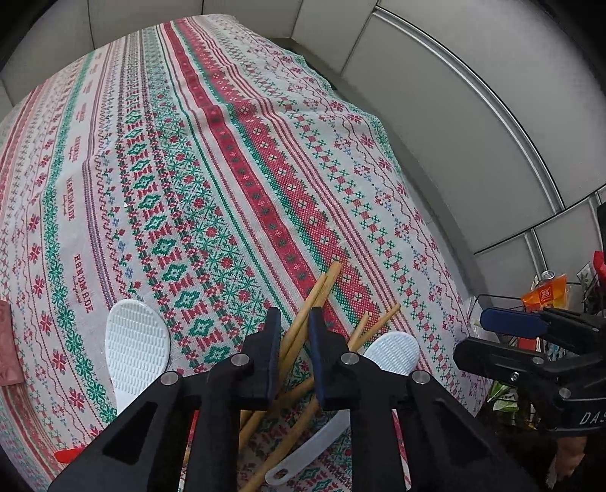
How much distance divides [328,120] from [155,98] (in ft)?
0.584

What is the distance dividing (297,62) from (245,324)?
31.7 cm

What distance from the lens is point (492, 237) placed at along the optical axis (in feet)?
1.466

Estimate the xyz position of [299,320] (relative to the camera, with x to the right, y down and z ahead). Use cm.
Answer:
(0.2, 3.9, 13.6)

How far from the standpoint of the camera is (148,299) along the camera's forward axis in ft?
0.382

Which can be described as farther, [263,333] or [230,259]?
[230,259]

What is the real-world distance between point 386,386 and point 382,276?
0.106 meters

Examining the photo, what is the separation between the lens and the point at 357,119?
196 millimetres

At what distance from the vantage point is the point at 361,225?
168 millimetres

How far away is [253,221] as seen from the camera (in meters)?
0.147

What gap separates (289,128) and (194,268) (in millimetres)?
136

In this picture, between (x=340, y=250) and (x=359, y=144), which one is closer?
(x=340, y=250)

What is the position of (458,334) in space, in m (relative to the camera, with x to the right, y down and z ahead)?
(0.149, 0.072, 0.166)

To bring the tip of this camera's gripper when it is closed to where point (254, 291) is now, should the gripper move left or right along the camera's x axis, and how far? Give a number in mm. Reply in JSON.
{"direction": "left", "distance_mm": 24}

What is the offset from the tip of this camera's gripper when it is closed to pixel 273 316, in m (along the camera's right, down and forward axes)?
(-0.011, -0.004, -0.018)

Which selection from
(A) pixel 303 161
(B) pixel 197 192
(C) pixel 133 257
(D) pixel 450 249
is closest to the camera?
(C) pixel 133 257

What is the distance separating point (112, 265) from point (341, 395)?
0.480ft

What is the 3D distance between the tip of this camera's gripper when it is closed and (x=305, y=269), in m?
0.031

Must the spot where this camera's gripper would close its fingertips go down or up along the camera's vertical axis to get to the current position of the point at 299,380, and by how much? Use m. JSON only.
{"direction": "down", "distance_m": 0.041}

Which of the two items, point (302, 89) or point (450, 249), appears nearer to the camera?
point (302, 89)

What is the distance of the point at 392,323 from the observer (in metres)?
0.153

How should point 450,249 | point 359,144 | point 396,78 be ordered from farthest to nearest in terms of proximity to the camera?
point 450,249
point 396,78
point 359,144

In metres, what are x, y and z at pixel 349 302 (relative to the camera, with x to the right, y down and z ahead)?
(0.035, 0.031, 0.149)

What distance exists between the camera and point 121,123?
5.70 inches

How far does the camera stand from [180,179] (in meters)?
0.142

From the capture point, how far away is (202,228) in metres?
0.138
